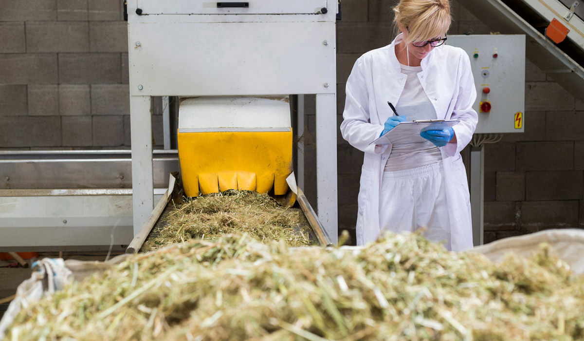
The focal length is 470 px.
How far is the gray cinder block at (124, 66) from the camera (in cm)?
392.0
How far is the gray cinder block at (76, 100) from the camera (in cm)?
392.6
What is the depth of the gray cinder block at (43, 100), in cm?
391.2
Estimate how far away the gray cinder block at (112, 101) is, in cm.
393.8
